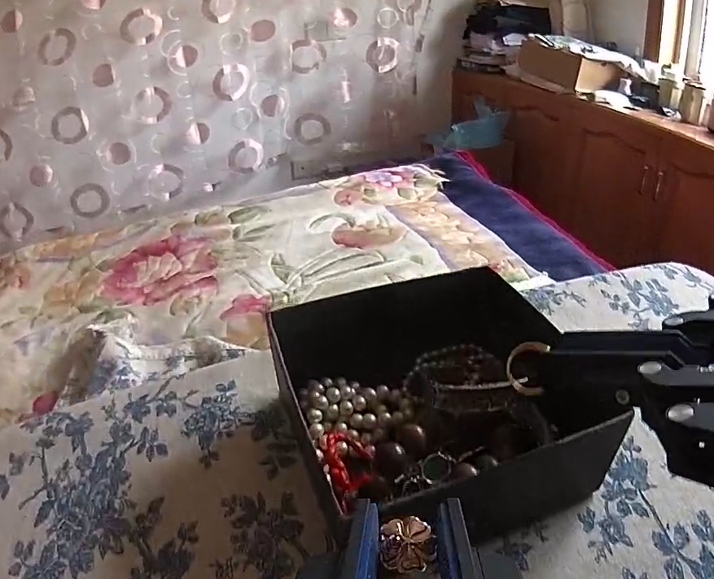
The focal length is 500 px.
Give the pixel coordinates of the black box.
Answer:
(565, 480)

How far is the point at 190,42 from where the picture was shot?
1.678 meters

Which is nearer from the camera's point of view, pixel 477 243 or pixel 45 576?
pixel 45 576

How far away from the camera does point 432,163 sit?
1476 millimetres

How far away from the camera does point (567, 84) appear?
1554 mm

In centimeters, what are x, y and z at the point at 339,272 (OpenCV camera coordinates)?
(-3.5, -3.3, 97.8)

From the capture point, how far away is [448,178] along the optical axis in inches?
54.34

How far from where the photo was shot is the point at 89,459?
0.798 feet

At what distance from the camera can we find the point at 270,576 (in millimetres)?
183

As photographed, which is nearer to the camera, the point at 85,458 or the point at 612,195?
the point at 85,458

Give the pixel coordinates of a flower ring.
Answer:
[406, 545]

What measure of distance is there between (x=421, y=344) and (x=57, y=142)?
6.232 ft

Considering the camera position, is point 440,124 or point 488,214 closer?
point 488,214

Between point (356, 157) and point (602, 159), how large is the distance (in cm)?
102.9

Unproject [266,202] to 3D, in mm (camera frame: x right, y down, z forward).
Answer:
(-234, -231, 1277)

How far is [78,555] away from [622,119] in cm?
164.8

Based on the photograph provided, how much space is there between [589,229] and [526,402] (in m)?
1.587

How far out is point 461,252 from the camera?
1.028 metres

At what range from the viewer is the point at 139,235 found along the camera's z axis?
120.4 cm
